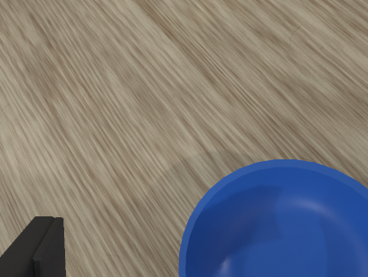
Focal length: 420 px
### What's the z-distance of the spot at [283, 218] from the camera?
Depth: 6.9 inches.

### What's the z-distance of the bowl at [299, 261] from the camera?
Depth: 6.7 inches.

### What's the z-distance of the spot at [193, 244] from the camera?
Depth: 6.7 inches.

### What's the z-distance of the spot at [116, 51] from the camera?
Depth: 9.0 inches.

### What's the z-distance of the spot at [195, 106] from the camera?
Depth: 8.0 inches.

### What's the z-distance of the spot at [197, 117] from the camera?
Depth: 8.0 inches.

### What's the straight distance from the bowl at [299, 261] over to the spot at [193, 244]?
1.6 inches or so.

